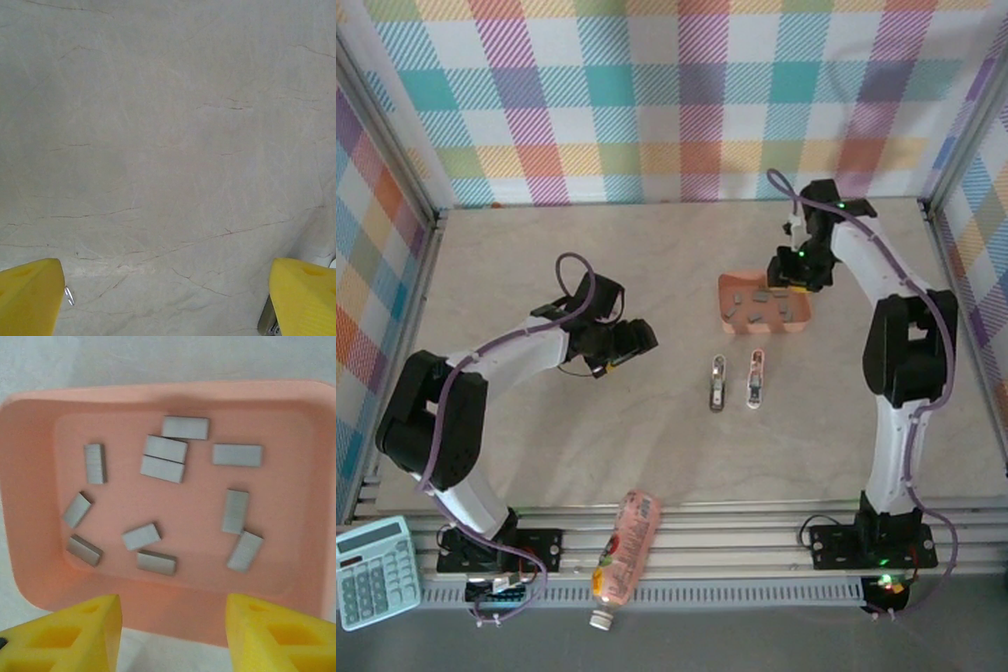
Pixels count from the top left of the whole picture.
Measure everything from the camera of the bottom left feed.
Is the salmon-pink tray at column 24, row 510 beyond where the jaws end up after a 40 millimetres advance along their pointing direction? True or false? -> True
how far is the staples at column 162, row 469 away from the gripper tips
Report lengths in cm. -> It's 9.4 centimetres.
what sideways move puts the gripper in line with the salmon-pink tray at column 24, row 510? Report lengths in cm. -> My estimate is 9.3 centimetres to the left.
